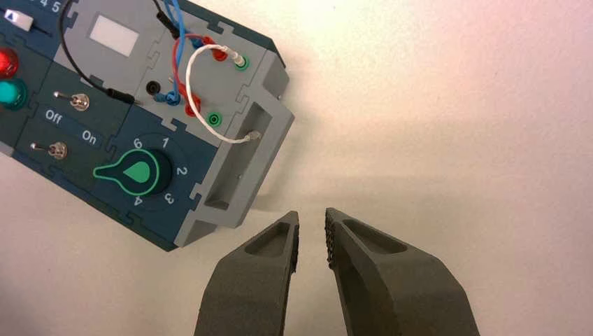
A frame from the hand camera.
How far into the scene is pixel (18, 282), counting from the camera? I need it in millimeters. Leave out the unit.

408

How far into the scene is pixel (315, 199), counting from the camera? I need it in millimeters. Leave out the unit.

347

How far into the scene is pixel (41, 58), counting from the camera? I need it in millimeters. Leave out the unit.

300

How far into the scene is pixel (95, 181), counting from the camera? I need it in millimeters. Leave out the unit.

290

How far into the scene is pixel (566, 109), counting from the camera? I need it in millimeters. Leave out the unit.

307

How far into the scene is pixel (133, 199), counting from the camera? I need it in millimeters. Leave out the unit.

283

